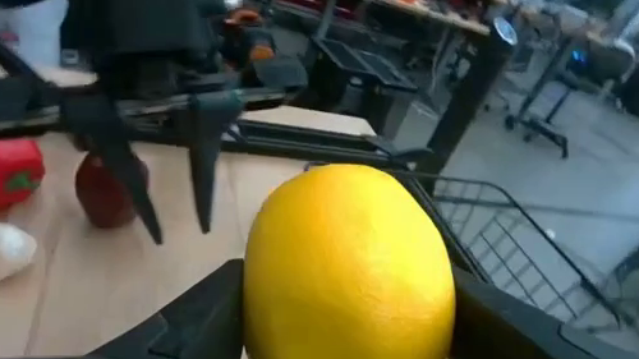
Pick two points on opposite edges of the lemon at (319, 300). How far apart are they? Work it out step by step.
Actual size ≈ 4.6 cm
Endpoints: (243, 300), (455, 300)
Apparent size = 455 − 243 = 212 px
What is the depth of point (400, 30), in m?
3.66
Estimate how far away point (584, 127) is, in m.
4.90
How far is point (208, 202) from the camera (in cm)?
24.7
